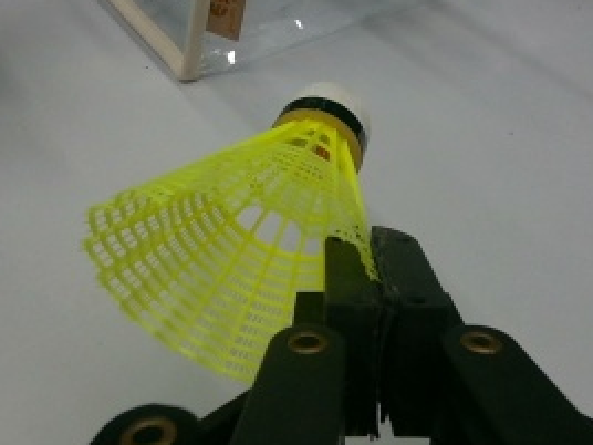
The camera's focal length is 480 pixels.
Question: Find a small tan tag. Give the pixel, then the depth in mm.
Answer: (226, 3), 250 mm

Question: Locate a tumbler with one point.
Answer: No tumbler in view, so I can't say.

